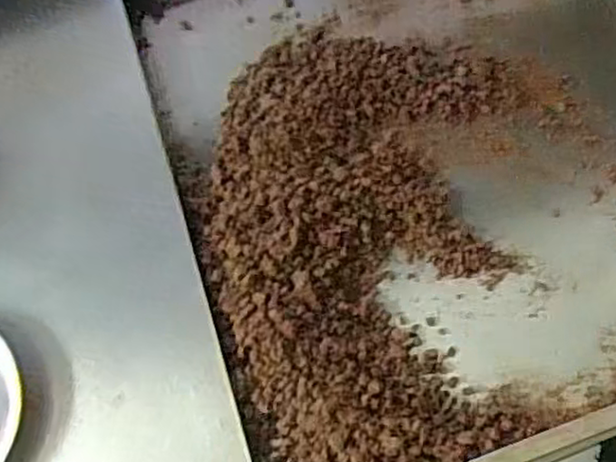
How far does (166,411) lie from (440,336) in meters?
0.272

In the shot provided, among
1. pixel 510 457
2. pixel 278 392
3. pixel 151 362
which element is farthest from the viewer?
pixel 151 362

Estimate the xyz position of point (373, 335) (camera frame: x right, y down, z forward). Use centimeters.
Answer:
(6.6, 10.0, 63.9)

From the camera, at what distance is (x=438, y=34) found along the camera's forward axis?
28.83 inches

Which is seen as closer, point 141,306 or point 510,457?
point 510,457

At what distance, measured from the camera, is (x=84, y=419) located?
703mm

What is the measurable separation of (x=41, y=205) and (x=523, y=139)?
509 millimetres

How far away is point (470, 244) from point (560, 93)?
0.198m

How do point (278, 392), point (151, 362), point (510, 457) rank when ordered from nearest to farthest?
point (510, 457)
point (278, 392)
point (151, 362)

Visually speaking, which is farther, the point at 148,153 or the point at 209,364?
the point at 148,153

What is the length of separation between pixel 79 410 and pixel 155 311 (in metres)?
0.117

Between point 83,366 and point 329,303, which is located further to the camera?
point 83,366

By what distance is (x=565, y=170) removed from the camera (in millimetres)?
655

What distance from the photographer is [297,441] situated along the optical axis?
624mm

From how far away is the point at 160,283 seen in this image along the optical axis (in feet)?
2.309

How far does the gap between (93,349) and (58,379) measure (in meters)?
0.041

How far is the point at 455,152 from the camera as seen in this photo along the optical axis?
684mm

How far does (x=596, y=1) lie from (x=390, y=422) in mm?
513

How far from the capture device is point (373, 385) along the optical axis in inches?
24.28

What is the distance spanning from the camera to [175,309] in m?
0.692

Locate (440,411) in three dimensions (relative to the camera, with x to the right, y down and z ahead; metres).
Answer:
(0.124, 0.168, 0.602)

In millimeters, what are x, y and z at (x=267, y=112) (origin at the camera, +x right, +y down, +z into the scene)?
(-37, -126, 732)

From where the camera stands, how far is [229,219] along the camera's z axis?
2.284ft
